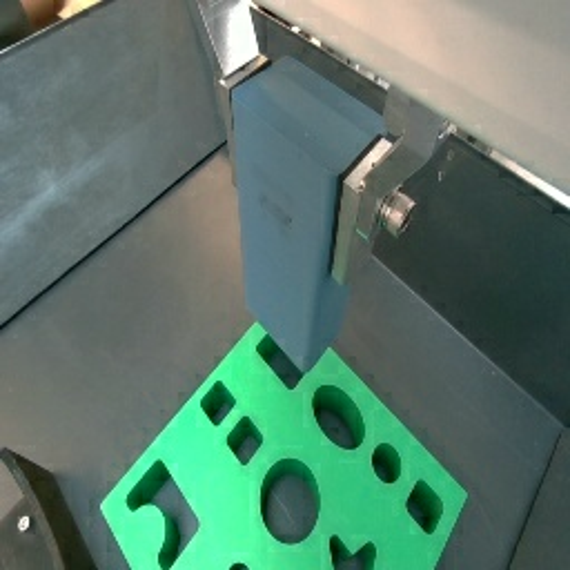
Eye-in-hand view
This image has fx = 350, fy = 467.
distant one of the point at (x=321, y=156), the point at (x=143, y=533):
The point at (x=143, y=533).
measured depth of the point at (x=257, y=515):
29.6 cm.
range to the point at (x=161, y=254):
47.9 cm.
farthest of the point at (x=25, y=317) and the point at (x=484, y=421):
The point at (x=25, y=317).
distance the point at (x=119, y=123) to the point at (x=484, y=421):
54.7 cm.
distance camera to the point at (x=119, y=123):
49.2 cm.
